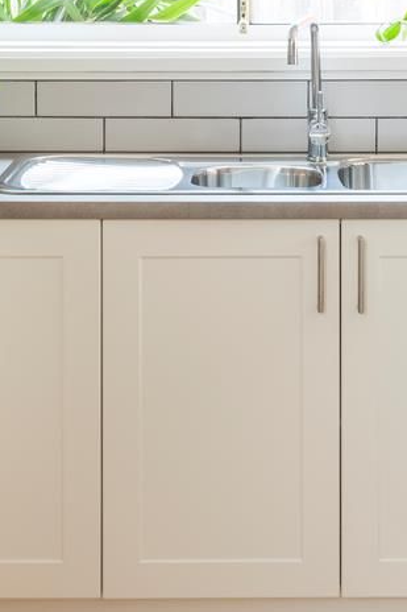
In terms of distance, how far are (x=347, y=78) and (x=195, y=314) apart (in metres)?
0.84

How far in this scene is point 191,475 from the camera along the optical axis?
108 inches

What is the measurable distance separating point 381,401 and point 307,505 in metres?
0.25

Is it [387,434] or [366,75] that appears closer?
[387,434]

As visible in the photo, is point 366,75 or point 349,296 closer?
point 349,296

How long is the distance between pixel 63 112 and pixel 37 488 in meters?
0.95

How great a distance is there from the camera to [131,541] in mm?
2776

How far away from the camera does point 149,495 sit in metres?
2.76

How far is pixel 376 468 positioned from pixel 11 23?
4.71ft

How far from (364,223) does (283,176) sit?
0.51m

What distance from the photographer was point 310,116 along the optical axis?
311 centimetres

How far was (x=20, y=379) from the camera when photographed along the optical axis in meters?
2.73

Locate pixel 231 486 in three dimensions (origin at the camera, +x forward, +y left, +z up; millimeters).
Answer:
(2752, -54, -348)

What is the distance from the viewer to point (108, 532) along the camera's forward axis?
109 inches

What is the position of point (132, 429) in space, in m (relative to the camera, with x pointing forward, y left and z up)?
(2.73, 0.14, -0.24)

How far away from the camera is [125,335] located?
2703 mm

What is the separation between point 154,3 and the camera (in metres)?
3.36

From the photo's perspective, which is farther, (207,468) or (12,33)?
(12,33)

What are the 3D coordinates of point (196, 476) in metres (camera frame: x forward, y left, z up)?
(2.75, 0.01, -0.33)

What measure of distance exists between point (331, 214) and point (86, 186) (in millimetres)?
593

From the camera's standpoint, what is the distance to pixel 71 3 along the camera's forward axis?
3.36 meters
